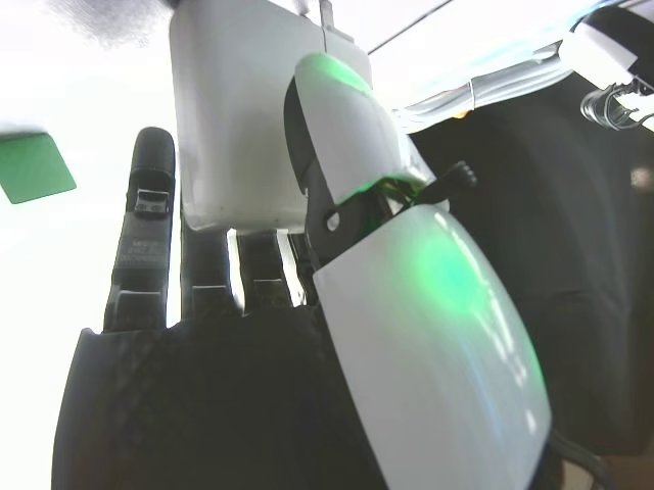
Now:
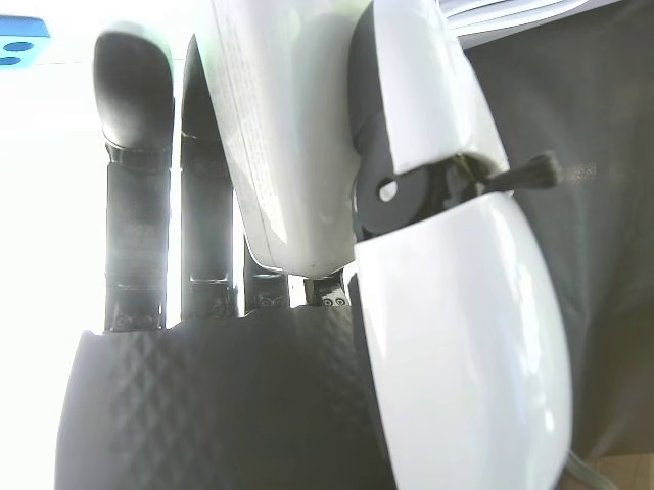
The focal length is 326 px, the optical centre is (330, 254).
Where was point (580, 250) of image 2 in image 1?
[610, 248]
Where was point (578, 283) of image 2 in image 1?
[612, 278]
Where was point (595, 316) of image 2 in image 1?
[632, 310]
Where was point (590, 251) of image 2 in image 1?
[619, 248]
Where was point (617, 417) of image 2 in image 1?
out of view
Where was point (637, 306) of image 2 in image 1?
out of view
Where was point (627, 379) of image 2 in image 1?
out of view
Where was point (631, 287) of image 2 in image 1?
out of view
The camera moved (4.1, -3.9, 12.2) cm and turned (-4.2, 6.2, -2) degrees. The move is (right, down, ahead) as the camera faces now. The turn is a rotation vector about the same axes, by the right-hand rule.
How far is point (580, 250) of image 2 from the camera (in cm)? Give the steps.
Match in image 1: (610, 248)
Lens distortion: too large to triangulate
Estimated depth ~ 64.1 cm
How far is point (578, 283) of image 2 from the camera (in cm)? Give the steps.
Match in image 1: (612, 278)
Lens distortion: too large to triangulate
Estimated depth ~ 66.6 cm
